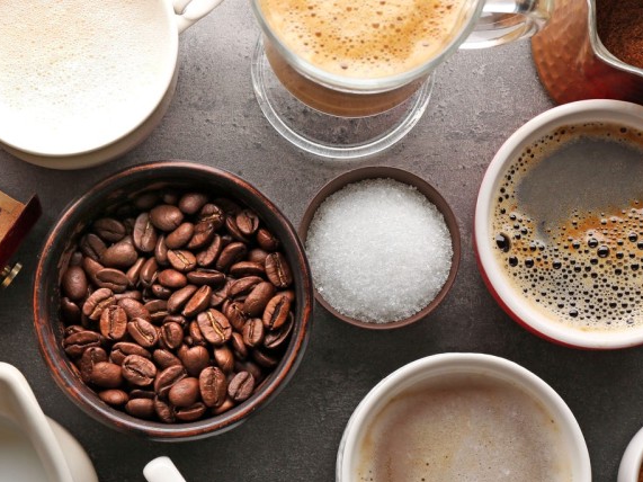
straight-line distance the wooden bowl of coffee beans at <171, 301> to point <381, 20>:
12 cm
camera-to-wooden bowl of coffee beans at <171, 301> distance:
42 cm
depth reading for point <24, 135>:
42 cm
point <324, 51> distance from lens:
38 cm
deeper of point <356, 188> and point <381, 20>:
point <356, 188>
